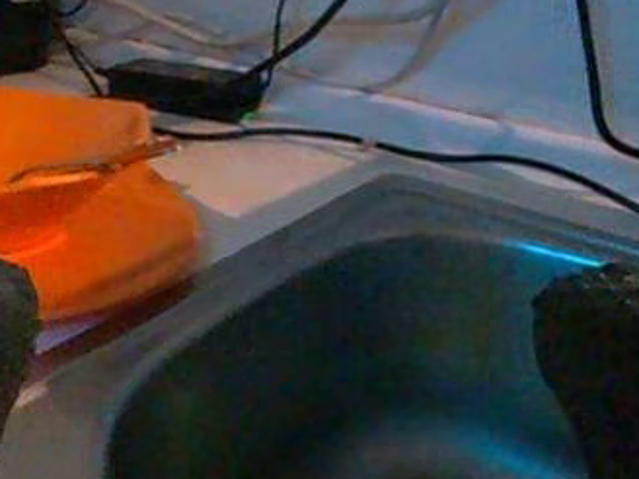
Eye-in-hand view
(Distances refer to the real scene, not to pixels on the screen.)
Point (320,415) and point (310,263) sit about 10.1 cm from each other.
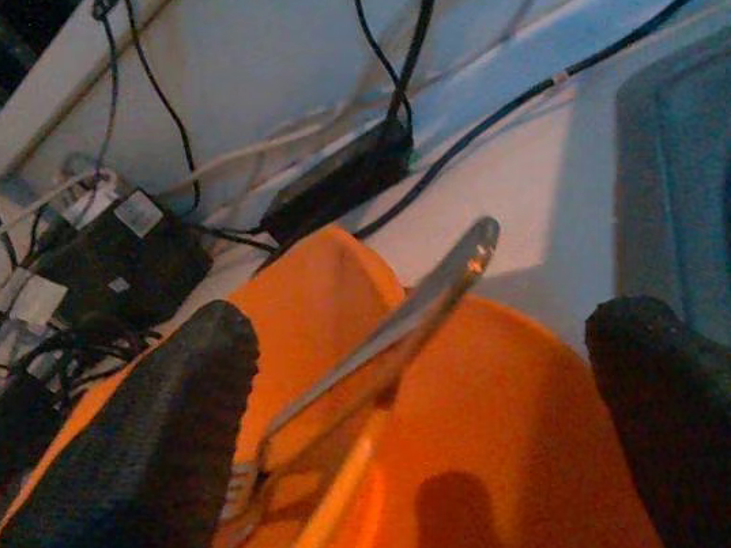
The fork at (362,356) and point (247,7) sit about 34.0 cm from each other.
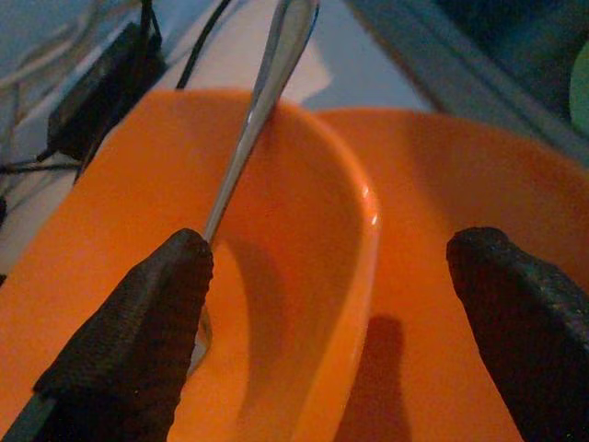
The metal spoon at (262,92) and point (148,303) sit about 8.5 cm from each other.
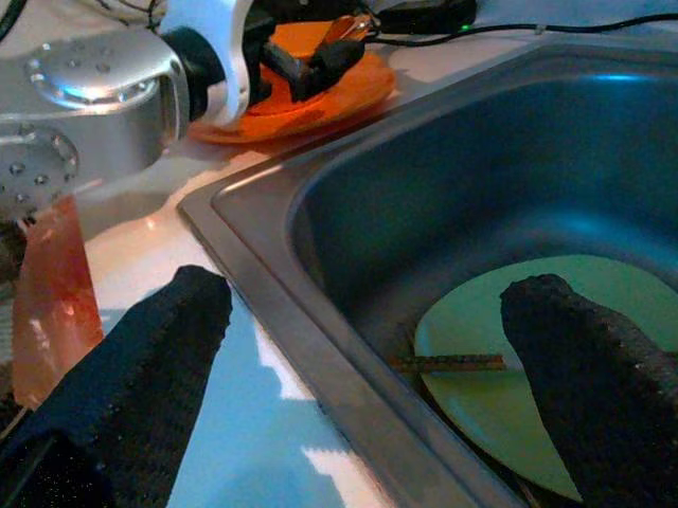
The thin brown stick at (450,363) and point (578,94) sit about 26.4 cm from each other.
